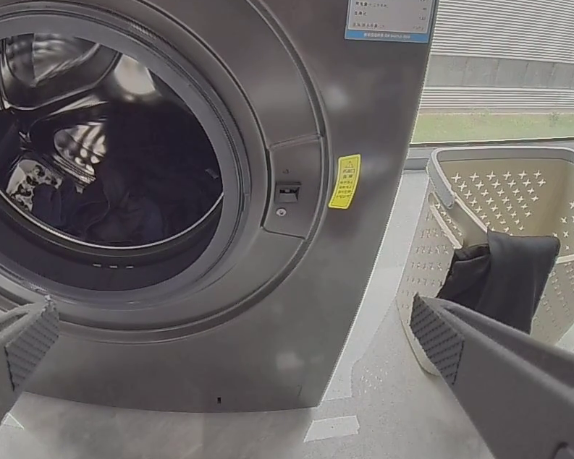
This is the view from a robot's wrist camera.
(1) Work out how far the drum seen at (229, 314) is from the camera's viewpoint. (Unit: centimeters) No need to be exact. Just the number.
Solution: 42
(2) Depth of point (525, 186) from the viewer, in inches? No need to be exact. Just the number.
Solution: 28
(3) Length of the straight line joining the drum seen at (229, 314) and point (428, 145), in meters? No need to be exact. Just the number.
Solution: 1.08
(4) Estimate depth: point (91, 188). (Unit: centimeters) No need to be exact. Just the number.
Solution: 46
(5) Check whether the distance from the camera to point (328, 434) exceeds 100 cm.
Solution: No.
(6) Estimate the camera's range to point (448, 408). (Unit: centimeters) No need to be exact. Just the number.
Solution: 66
